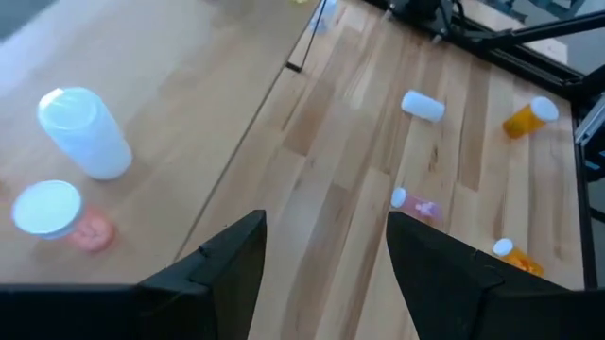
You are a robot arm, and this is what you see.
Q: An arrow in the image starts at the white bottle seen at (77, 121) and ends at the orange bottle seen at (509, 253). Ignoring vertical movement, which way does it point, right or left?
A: right
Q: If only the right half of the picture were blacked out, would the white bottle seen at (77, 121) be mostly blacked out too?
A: no
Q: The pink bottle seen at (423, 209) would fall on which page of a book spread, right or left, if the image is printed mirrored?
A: left
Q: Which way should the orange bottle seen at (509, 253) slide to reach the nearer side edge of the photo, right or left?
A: right
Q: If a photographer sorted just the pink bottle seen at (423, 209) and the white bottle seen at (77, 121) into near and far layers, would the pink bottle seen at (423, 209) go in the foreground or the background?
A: the background
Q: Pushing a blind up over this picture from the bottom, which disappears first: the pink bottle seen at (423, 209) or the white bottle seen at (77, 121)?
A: the pink bottle
